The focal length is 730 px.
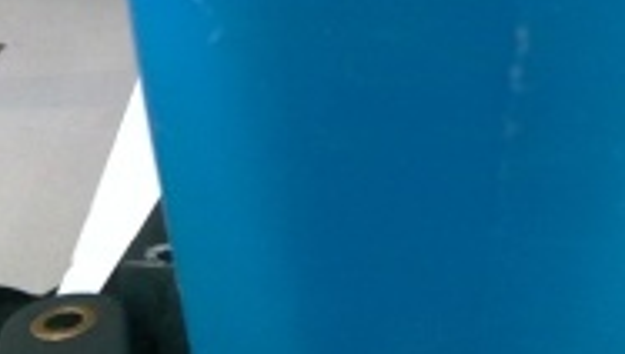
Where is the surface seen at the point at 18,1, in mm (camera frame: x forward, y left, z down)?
(1850, 738, -443)

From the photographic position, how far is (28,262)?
1143 millimetres

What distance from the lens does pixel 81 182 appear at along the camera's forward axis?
4.270 ft

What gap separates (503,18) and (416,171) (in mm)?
11

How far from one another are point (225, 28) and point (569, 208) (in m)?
0.025

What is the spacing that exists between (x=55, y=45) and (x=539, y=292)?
176.8cm

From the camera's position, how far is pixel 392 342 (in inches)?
2.16

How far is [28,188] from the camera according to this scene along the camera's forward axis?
128.1 cm

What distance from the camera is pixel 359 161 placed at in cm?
4.6

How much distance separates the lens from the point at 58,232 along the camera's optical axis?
3.931 ft

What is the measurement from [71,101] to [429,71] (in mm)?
1544

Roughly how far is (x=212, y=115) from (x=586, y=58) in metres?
0.024

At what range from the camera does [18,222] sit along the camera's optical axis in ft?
3.986

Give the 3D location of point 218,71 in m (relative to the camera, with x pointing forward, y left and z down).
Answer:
(0.046, 0.006, -0.007)

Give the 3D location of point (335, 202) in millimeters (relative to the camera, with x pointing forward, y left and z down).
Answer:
(48, -2, 2)

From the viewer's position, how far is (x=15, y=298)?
14.44 inches

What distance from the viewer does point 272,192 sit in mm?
50
